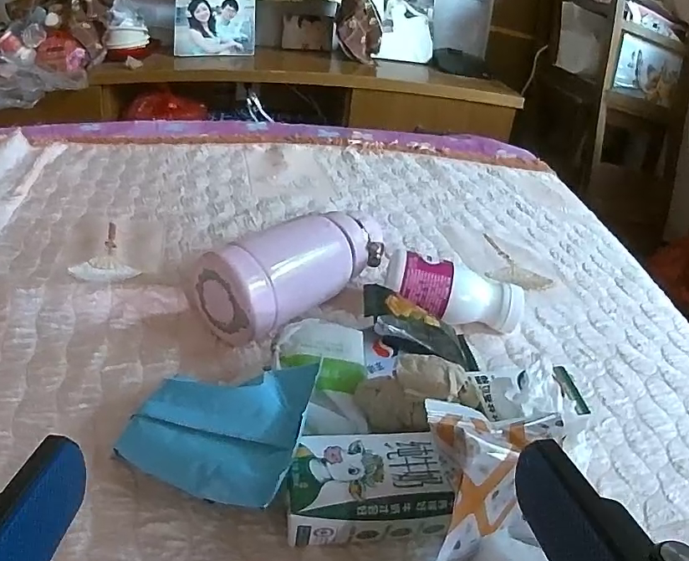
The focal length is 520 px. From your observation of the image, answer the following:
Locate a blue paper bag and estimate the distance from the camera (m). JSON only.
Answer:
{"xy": [215, 435], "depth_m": 0.241}

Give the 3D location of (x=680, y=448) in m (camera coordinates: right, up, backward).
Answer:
(0.257, -0.121, -0.315)

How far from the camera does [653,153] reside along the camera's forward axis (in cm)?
146.0

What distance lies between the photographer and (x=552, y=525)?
0.09 m

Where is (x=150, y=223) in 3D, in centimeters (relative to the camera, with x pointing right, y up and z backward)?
(-19.3, 5.8, -48.7)

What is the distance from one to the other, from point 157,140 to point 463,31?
1.36 meters

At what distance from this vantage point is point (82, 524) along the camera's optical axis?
224 millimetres

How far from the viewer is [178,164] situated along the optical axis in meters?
0.62

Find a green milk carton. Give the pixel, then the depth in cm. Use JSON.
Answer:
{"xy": [363, 492], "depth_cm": 22.7}

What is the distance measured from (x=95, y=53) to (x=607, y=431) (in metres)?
1.51

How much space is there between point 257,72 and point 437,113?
0.54 metres

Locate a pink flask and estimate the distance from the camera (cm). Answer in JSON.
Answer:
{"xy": [278, 285], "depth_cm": 33.5}

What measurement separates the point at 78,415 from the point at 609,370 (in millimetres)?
399

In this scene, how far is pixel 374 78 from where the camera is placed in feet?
4.63

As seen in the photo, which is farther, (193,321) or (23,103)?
(23,103)

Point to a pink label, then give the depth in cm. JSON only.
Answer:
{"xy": [429, 284], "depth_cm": 37.9}

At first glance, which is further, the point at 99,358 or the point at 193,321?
the point at 193,321

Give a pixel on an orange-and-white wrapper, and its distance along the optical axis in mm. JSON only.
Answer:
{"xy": [482, 511], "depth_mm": 194}

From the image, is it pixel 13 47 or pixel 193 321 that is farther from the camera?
pixel 13 47

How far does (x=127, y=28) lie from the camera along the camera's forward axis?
52.15 inches

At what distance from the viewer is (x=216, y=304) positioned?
0.34 meters

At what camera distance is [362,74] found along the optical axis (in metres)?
1.42
